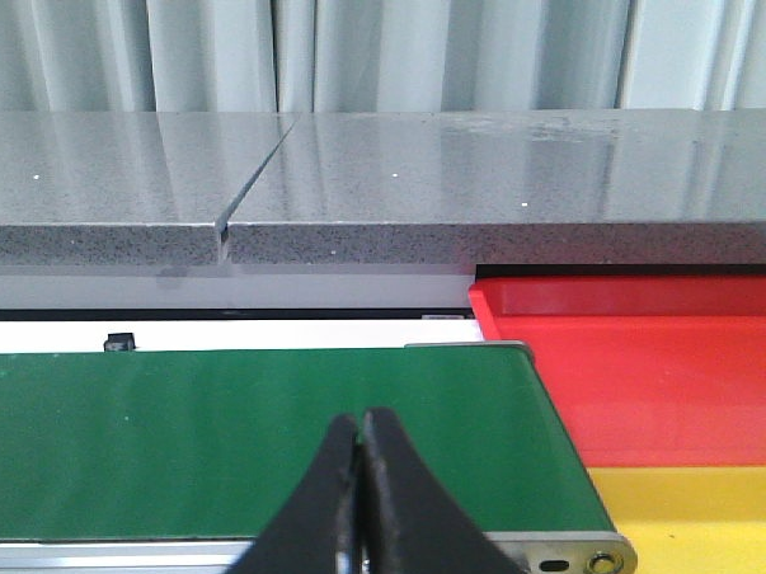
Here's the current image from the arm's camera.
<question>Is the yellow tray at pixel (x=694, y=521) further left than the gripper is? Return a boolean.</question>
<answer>False</answer>
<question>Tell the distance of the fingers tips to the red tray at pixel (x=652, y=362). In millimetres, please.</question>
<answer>About 432 millimetres</answer>
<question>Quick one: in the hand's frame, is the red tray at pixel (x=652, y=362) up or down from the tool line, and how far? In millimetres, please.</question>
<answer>152 millimetres down</answer>
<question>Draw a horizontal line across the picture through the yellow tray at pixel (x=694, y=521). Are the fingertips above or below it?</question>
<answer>Above</answer>
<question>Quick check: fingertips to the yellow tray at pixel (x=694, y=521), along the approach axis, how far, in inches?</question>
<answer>About 6.5 inches</answer>
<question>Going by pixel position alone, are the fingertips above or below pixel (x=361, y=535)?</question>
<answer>Above</answer>
